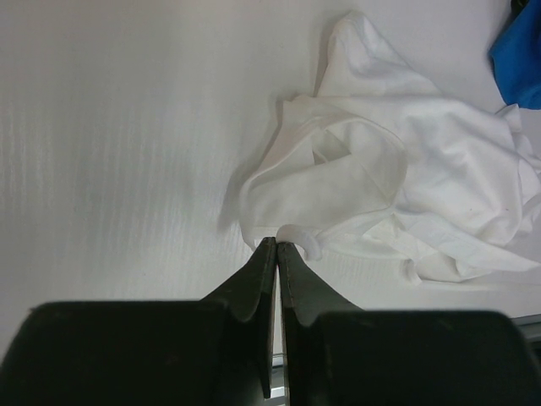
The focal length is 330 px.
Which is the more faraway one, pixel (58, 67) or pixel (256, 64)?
pixel (256, 64)
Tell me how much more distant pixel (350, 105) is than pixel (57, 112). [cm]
5.3
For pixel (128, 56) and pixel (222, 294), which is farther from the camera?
pixel (128, 56)
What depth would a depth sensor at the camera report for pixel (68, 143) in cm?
16.7
